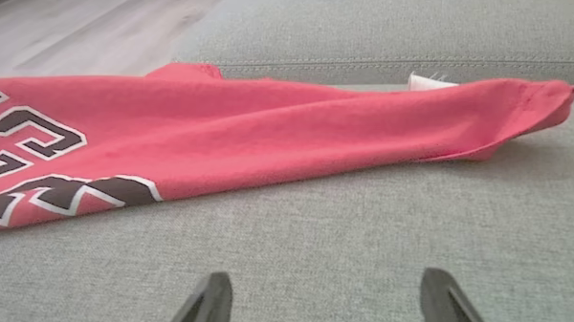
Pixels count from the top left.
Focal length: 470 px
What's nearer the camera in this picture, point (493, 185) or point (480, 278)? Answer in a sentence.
It looks like point (480, 278) is nearer.
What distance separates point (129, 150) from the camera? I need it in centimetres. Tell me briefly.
Around 24.2cm.
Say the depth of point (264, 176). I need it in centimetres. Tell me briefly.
Somewhere near 21.1cm.
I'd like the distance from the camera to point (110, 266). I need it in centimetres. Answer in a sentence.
The camera is 17.8cm from point (110, 266).
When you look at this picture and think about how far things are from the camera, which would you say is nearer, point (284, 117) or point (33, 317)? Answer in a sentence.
The nearer one is point (33, 317).
